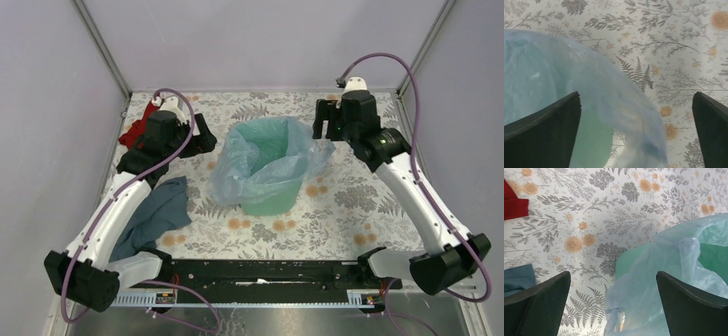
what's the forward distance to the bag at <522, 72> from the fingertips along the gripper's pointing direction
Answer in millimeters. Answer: Looks like 25 mm.
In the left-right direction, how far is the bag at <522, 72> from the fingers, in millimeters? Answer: That's 88 mm to the left.
